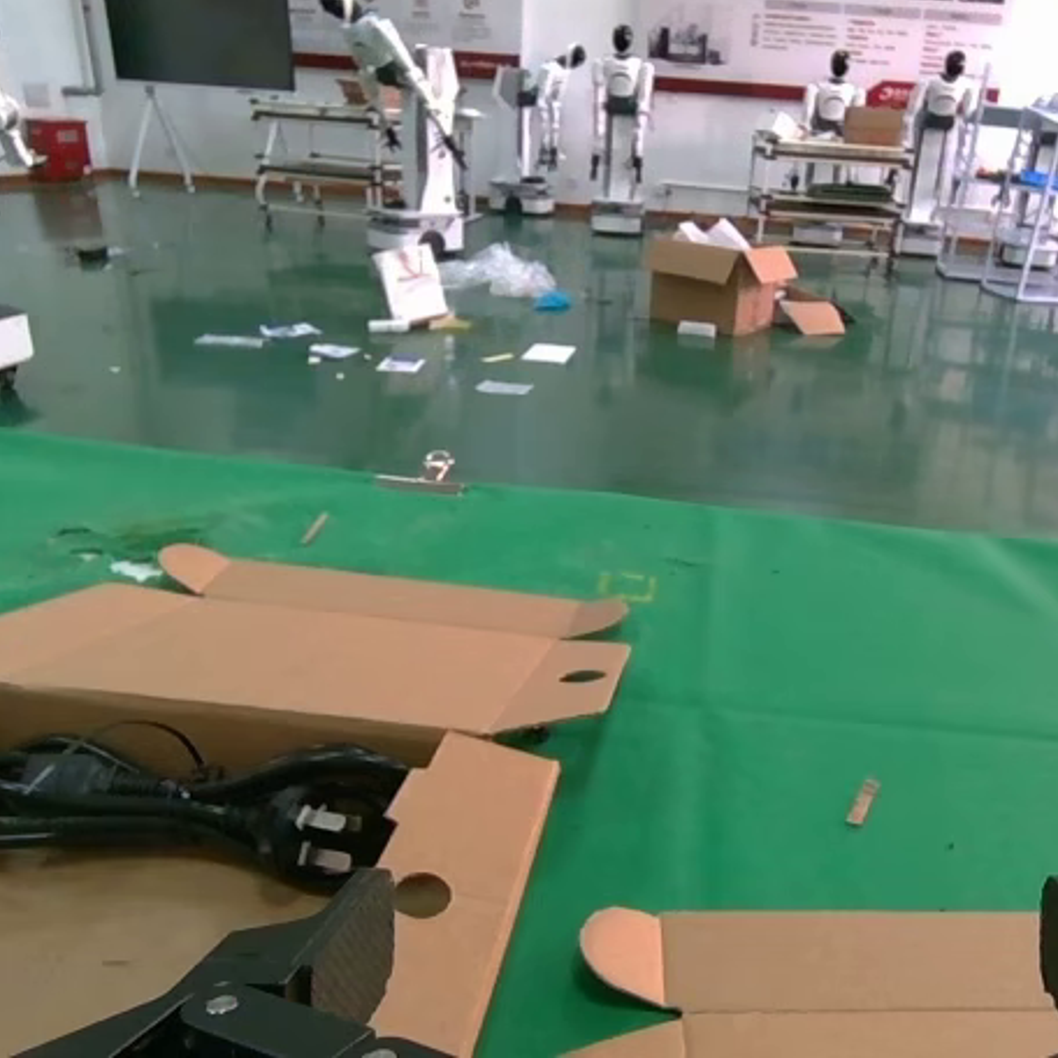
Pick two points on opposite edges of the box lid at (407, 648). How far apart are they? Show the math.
True span ≈ 31.9 cm
Opposite edges: (25, 608), (620, 671)
Span in the image = √((620 - 25)² + (671 - 608)²) = 598 px
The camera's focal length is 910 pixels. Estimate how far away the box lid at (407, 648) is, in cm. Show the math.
Distance from the camera = focal length · true span / span in the image = 910 · 31.9 / 598 = 48.5 cm
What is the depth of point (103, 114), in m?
5.81
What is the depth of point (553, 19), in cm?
561.4
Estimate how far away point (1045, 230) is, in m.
5.09
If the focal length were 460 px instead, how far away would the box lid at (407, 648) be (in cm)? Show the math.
Distance from the camera = focal length · true span / span in the image = 460 · 31.9 / 598 = 24.5 cm
